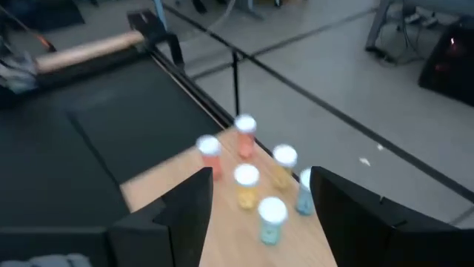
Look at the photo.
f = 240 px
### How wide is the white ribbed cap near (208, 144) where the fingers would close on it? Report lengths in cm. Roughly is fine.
3 centimetres.

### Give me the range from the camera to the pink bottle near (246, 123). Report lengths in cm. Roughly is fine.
31 centimetres.

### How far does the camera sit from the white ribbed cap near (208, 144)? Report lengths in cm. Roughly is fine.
29 centimetres.

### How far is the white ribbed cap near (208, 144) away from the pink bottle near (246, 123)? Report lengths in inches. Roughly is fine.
2 inches.

